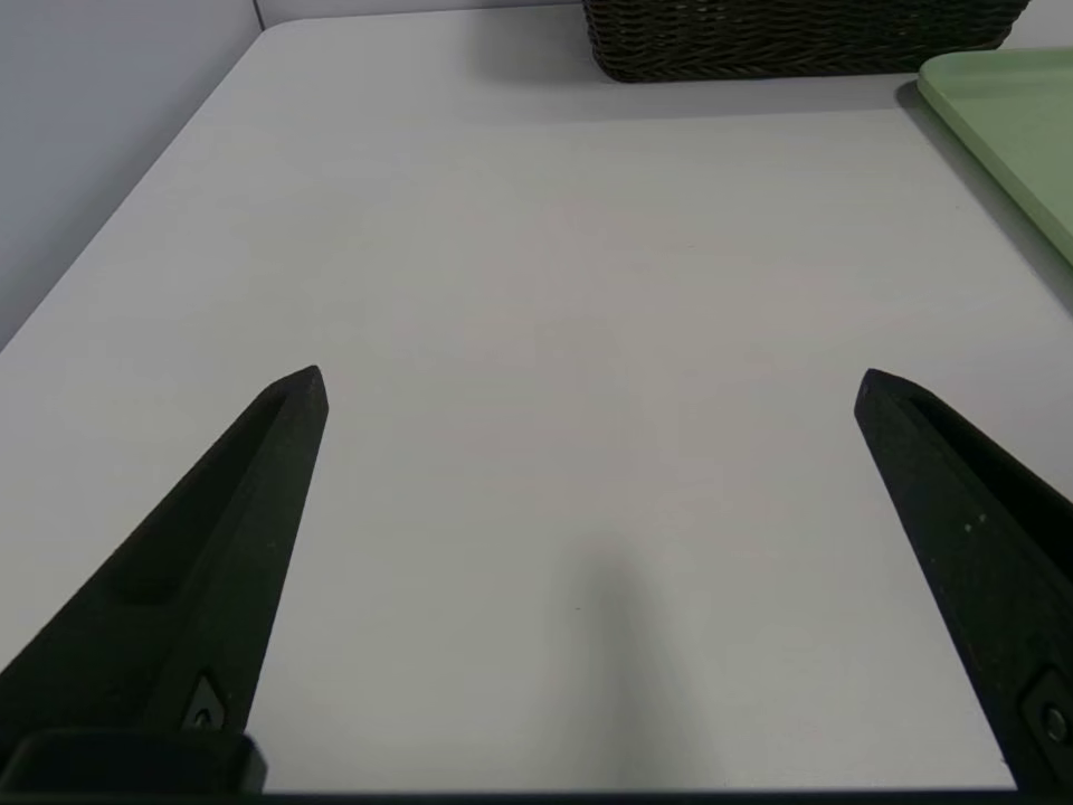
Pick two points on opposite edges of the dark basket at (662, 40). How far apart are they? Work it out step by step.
True size ≈ 23.3 cm
Edges: (591, 40), (1002, 40)
Size in pixels = 1002 - 591 = 411 px
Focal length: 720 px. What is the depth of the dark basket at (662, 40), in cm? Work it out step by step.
Depth = focal length × true size / size in pixels = 720 × 23.3 / 411 = 40.8 cm
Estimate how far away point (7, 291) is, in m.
0.317
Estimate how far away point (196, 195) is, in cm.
37.4
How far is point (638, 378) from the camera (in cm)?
25.7
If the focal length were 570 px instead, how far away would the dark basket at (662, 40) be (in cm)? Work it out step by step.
Depth = focal length × true size / size in pixels = 570 × 23.3 / 411 = 32.3 cm
